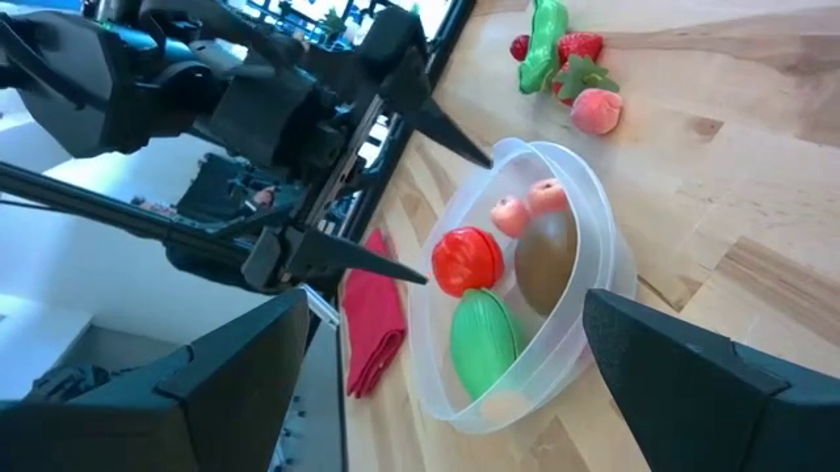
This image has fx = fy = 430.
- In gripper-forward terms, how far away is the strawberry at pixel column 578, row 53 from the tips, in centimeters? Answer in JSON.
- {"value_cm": 24.8}
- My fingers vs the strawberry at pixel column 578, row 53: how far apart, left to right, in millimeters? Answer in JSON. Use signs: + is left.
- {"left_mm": -107}
